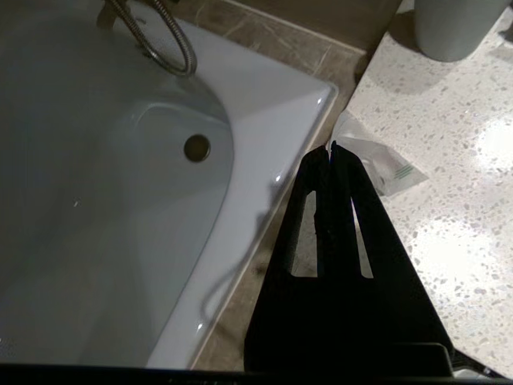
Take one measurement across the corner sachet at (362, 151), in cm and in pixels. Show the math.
True size ≈ 8.1 cm
Edges: (334, 128), (408, 189)
Apparent size = √((408 − 334)² + (189 − 128)²) = 96 px
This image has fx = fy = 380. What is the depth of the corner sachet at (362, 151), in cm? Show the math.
Distance = focal length × true size ÷ apparent size = 380 × 8.1 ÷ 96 = 32.1 cm
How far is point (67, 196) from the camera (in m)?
1.085
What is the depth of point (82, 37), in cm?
82.6
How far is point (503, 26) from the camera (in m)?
0.332
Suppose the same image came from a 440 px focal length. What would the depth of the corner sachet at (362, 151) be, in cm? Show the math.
Distance = focal length × true size ÷ apparent size = 440 × 8.1 ÷ 96 = 37.1 cm
